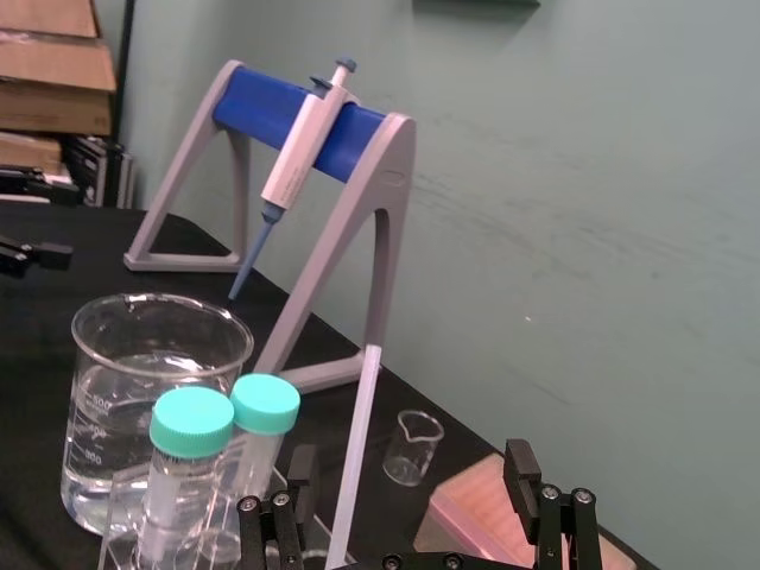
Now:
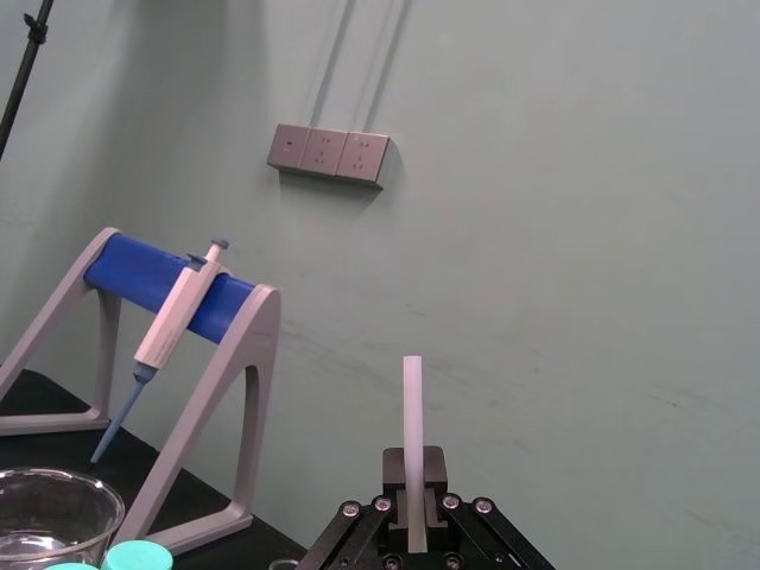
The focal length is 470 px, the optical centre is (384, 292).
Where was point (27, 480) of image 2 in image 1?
[162, 305]
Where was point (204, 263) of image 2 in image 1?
[330, 88]
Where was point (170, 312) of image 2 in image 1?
[295, 146]
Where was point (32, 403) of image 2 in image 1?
[182, 244]
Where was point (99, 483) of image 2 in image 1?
[227, 314]
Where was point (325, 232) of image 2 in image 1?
[465, 68]
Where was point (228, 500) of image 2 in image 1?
[357, 348]
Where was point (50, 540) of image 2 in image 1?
[189, 363]
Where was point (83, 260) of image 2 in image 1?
[210, 97]
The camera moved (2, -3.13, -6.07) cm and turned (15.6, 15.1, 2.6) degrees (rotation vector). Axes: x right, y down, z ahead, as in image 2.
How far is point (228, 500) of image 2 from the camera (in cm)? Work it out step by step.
Match in image 1: (357, 348)
Lens distortion: small
Without the rotation = (357, 348) rotated by (-15.6, -15.1, -2.6) degrees = (226, 498)
Parallax in x = 226 - 228 = -2 px, too small to triangulate
Depth by eye ≈ 56.5 cm
